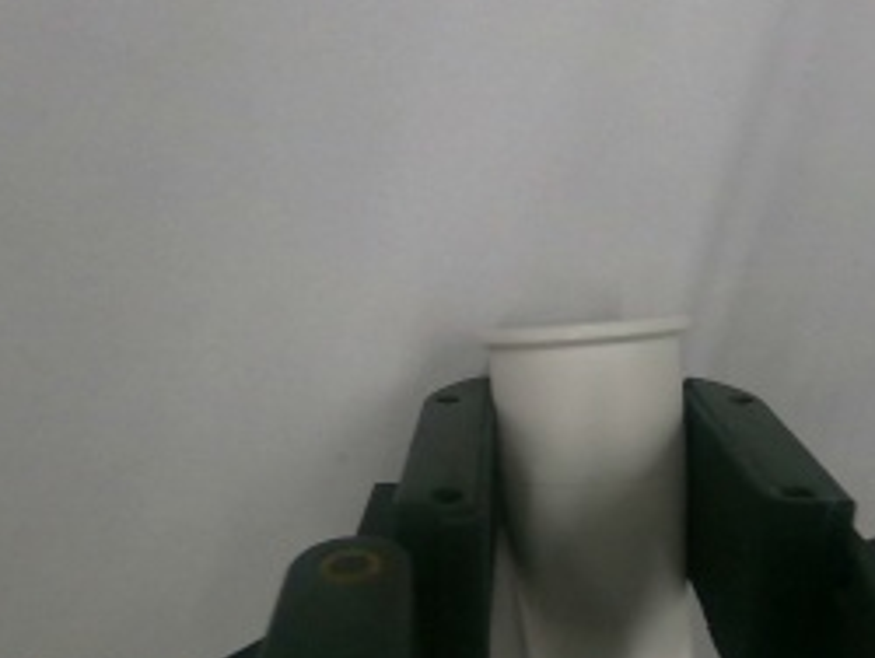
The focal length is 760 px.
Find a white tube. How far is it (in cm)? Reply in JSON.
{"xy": [589, 386], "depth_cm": 8.3}
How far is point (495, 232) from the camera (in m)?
0.108
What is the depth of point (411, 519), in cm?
7.0
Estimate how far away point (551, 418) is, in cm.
8.4
